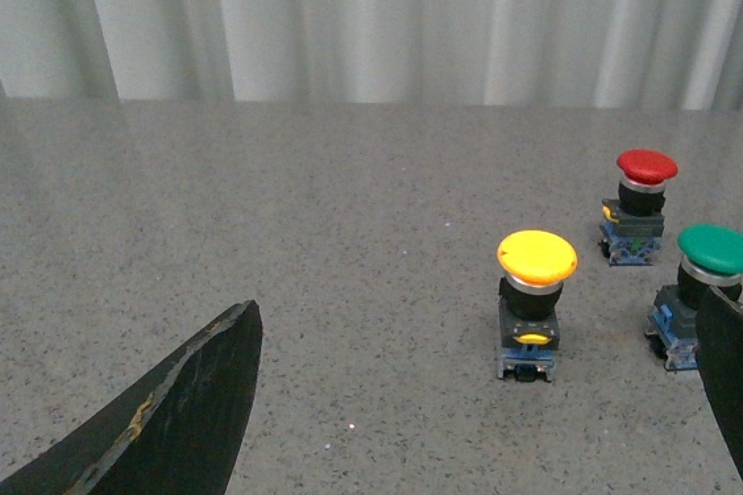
Can you estimate how wide the yellow button @ column 536, row 257 actually is?
(A) 38 millimetres (B) 68 millimetres (C) 121 millimetres
Answer: A
Tell which is farther away: the yellow button @ column 536, row 257 or the red button @ column 648, row 167.
(A) the yellow button (B) the red button
Answer: B
Please report the distance between the lens and the green button @ column 721, row 250.
(A) 506 millimetres (B) 262 millimetres
Answer: B
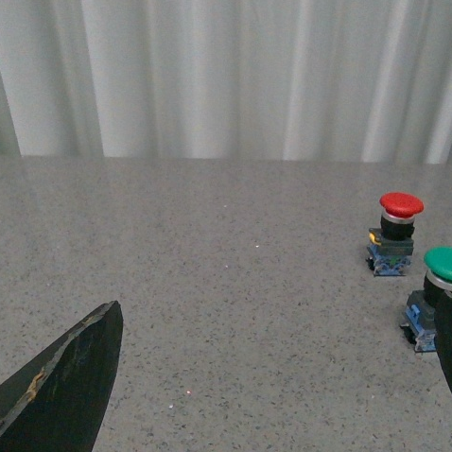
Can you estimate how wide the red button actually is?
(A) 77 millimetres (B) 17 millimetres (C) 36 millimetres (D) 166 millimetres
Answer: C
Please report the distance between the lens and the red button.
(A) 337 millimetres (B) 497 millimetres
Answer: A
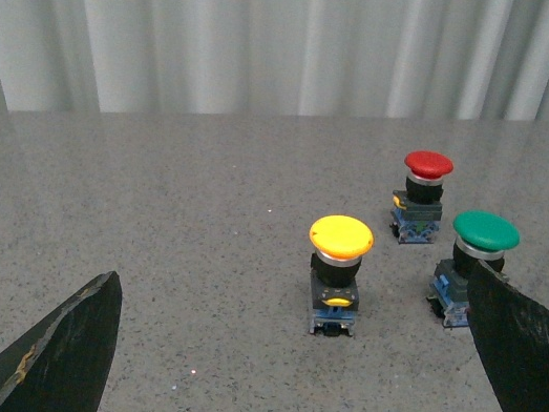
Please report the distance between the lens and the green button @ column 487, row 231.
(A) 263 millimetres (B) 448 millimetres
Answer: A
